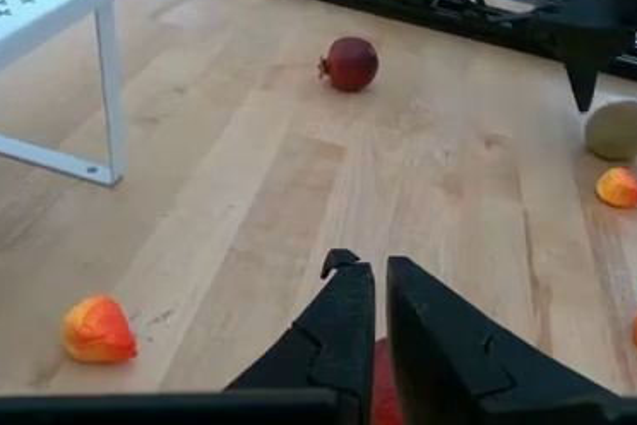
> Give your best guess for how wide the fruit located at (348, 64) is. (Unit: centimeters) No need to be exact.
roughly 5 centimeters
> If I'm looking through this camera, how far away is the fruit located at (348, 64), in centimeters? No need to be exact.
roughly 49 centimeters
